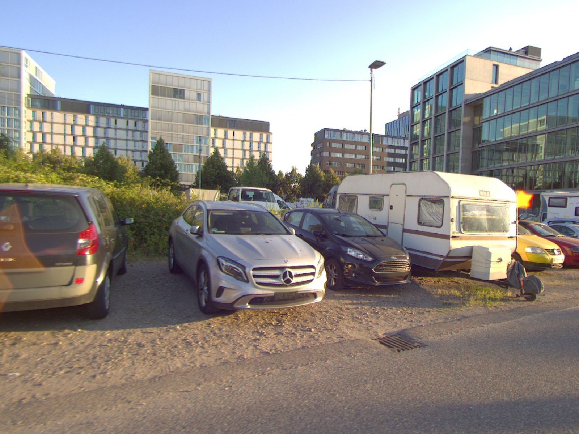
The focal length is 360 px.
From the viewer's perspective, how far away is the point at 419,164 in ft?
219

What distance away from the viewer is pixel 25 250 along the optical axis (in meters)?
3.84

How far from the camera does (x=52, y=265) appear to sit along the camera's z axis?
12.8ft

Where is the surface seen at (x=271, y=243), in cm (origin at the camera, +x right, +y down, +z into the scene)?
(-25, 36, 504)

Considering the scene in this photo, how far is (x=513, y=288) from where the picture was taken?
7.29 m

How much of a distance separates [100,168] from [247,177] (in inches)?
1294

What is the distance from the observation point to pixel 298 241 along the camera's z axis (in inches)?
217

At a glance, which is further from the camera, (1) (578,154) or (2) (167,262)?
(1) (578,154)

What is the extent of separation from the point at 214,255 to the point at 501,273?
5.79 meters

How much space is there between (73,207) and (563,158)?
48110 mm

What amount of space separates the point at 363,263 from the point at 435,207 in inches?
87.2

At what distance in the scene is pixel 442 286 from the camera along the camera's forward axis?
7362mm

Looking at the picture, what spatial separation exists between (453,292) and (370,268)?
83.0 inches

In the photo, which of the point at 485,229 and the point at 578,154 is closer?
the point at 485,229

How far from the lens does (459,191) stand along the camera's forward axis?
7054 millimetres

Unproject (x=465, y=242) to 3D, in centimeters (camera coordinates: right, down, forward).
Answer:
(358, 50, 711)

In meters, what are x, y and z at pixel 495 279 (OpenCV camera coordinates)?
(4.15, 1.20, 7.02)

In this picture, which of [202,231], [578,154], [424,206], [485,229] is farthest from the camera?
[578,154]

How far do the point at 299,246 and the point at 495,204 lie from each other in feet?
16.5

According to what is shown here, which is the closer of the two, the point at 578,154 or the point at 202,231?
the point at 202,231

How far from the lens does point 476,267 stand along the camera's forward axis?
22.9ft

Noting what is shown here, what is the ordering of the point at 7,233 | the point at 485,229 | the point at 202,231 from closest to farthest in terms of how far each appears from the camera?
the point at 7,233 < the point at 202,231 < the point at 485,229

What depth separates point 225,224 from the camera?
25.5 feet
